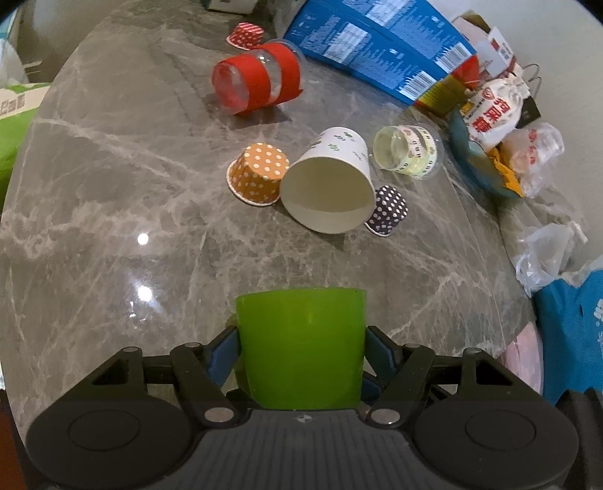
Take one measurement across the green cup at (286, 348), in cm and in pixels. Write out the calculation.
Actual span ≈ 6.0 cm
Endpoints: (241, 348), (364, 348)
Span in pixels = 364 − 241 = 123 px
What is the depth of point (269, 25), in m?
0.352
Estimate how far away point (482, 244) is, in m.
0.408
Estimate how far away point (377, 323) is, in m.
0.229
